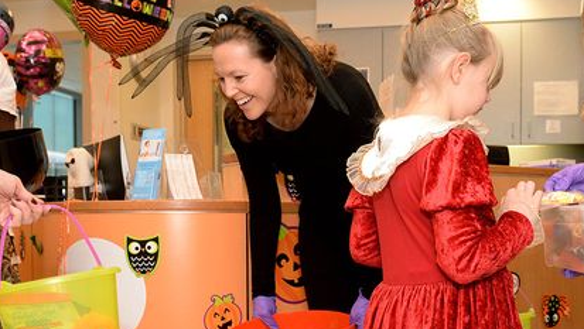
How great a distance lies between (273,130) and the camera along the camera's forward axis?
7.33 ft

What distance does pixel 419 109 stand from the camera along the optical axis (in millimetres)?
1671

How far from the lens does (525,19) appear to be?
20.1ft

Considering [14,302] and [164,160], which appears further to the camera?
[164,160]

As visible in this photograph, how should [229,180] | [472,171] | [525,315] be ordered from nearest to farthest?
[472,171] → [525,315] → [229,180]

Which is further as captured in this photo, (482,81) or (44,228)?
(44,228)

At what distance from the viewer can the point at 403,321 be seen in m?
1.60

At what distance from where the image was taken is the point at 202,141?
7.87 m

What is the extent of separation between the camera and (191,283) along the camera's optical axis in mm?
2581

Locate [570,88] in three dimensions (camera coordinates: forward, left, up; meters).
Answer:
(5.95, -2.02, 0.56)

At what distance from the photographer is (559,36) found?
602 cm

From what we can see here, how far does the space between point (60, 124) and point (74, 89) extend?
669 millimetres

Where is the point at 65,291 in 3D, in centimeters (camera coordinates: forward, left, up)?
(177, 47, -27)

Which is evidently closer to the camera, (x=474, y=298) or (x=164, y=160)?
(x=474, y=298)

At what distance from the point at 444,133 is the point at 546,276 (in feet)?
6.12

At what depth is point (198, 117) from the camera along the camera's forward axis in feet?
25.7

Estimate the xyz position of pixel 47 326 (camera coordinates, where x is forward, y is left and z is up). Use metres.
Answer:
(1.76, 0.50, -0.34)

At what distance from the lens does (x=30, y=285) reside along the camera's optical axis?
1719 mm

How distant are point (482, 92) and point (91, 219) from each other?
142 centimetres

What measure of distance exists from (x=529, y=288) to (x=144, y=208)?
152 centimetres

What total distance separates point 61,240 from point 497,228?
1672 millimetres

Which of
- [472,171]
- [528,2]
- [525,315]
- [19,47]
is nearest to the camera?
[472,171]

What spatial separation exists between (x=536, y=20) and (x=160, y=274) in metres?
4.39
